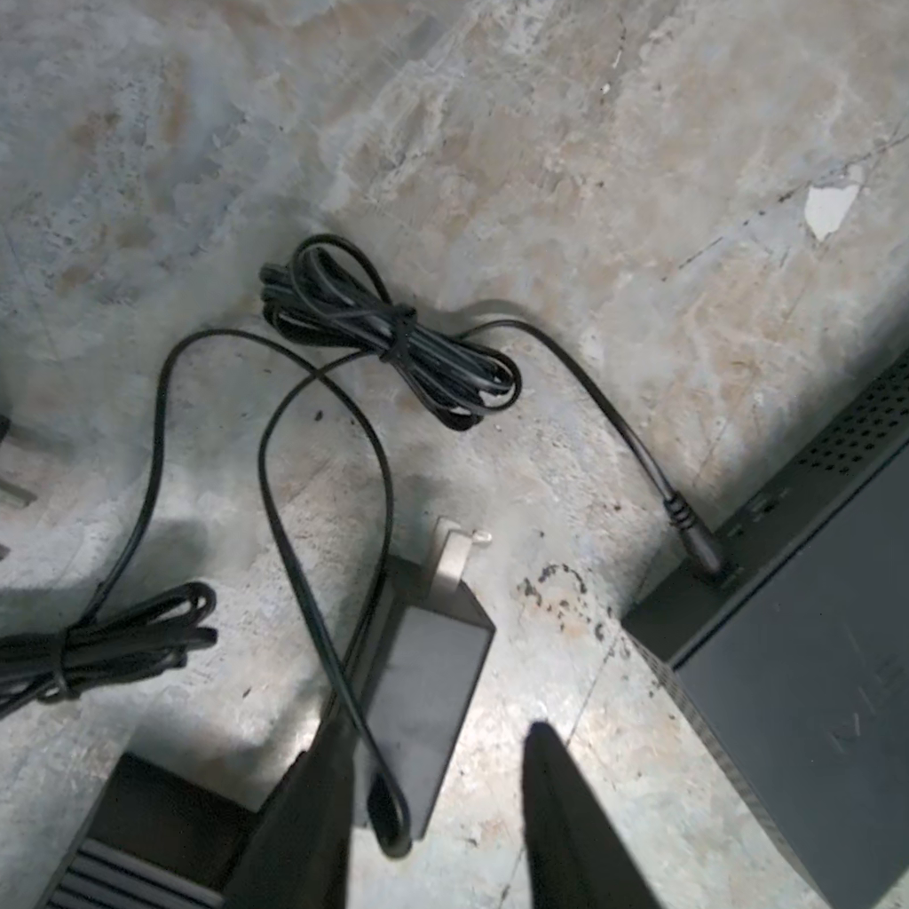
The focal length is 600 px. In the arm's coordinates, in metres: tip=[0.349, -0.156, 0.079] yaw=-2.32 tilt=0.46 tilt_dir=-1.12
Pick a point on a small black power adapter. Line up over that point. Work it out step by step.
Small black power adapter: at (427, 679)
Where the gripper would land: (398, 642)
Error right in the image ≈ 0.007 m
Error up in the image ≈ -0.009 m
Image right, in the arm's axes = (cos(yaw), sin(yaw)) = (cos(-2.32), sin(-2.32)) = (-0.681, -0.732)
Image up, in the arm's axes = (-sin(yaw), cos(yaw)) = (0.732, -0.681)
Move = error right * image right + error up * image up = 0.007 * (-0.681, -0.732) + (-0.009) * (0.732, -0.681) = (-0.011, 0.001) m
New position = tip + move = (0.349, -0.156) + (-0.011, 0.001) = (0.338, -0.155) m
Length of the move = sqrt((-0.011)^2 + 0.001^2) = 0.011 m
Already lined up (within 0.02 m)? 0.011 < 0.02, so yes
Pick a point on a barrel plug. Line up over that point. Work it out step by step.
Barrel plug: at (698, 552)
Where the gripper would land: (398, 642)
Error right in the image ≈ 0.086 m
Error up in the image ≈ 0.009 m
Image right, in the arm's axes = (cos(yaw), sin(yaw)) = (cos(-2.32), sin(-2.32)) = (-0.681, -0.732)
Image up, in the arm's axes = (-sin(yaw), cos(yaw)) = (0.732, -0.681)
Move = error right * image right + error up * image up = 0.086 * (-0.681, -0.732) + 0.009 * (0.732, -0.681) = (-0.052, -0.069) m
New position = tip + move = (0.349, -0.156) + (-0.052, -0.069) = (0.297, -0.225) m
Length of the move = sqrt((-0.052)^2 + (-0.069)^2) = 0.086 m
Already lined up (within 0.02 m)? 0.086 >= 0.02, so no
